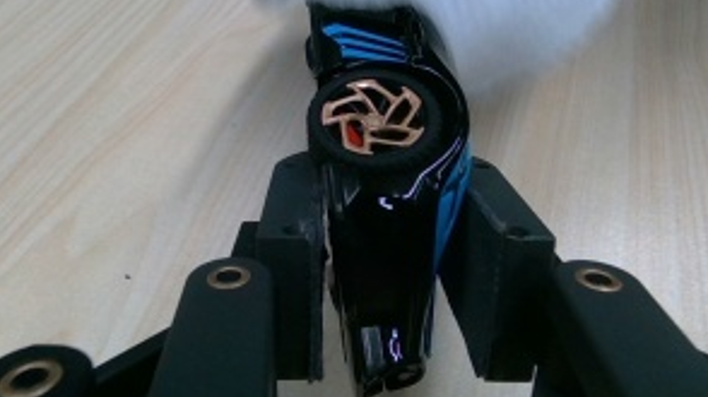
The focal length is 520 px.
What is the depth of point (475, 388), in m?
0.12
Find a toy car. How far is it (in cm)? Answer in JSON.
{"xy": [388, 215], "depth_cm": 7.2}
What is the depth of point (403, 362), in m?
0.08
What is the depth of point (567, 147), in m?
0.16
